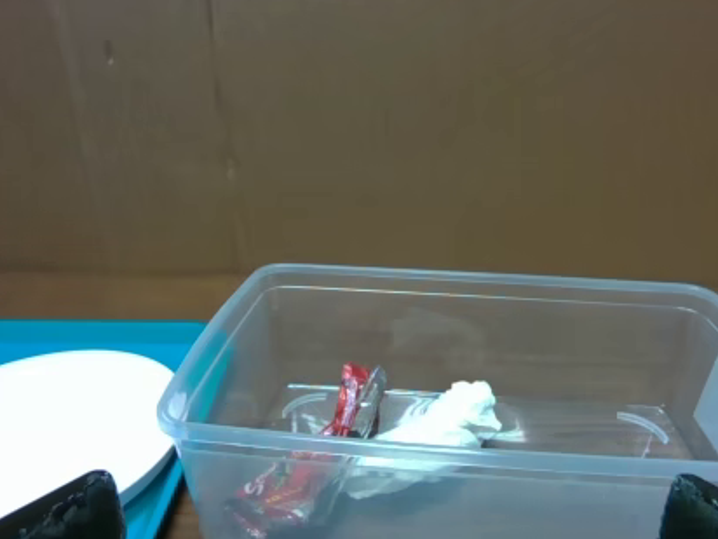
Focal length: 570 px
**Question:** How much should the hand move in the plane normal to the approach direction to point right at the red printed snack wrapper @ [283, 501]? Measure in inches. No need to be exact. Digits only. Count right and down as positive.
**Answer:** -2, 5

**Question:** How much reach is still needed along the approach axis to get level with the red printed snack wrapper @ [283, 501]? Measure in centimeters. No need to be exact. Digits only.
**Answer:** 13

